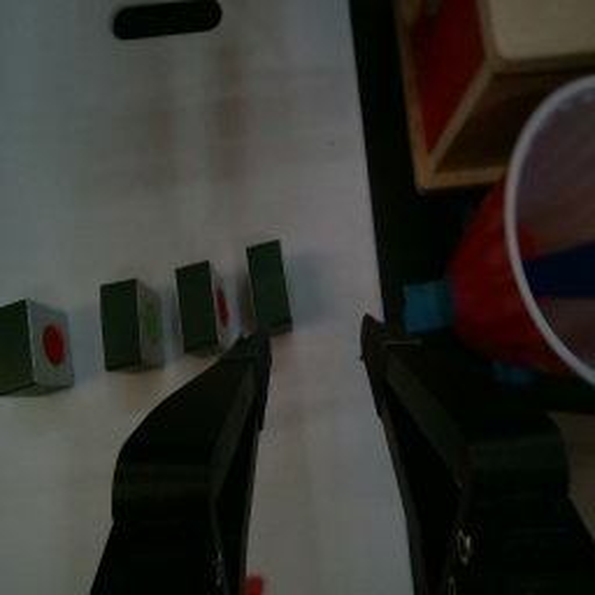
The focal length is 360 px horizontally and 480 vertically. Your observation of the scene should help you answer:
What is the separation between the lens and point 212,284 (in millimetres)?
212

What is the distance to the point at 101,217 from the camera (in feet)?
0.815

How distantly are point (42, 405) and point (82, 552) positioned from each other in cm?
7.2

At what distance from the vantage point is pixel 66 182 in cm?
25.2

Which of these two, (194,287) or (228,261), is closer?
(194,287)

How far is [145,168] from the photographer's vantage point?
25.4 centimetres

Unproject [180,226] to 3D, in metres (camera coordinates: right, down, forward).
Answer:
(-0.082, -0.037, 0.248)

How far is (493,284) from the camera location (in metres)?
0.176

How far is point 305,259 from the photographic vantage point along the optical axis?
244mm

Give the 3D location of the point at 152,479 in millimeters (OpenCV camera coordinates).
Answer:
(-29, 26, 70)

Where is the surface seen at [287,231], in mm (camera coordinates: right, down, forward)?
(-9, -34, 247)

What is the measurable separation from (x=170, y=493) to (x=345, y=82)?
25.0 cm

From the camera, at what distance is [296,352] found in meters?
0.235

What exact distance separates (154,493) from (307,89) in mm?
243

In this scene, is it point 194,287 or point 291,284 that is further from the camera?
point 291,284

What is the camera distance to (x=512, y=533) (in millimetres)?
67

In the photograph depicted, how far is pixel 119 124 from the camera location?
25.9cm

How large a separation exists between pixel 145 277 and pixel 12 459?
11.5cm

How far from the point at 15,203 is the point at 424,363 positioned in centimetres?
28.3

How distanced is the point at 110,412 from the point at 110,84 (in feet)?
0.577

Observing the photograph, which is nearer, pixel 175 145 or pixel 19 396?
pixel 19 396
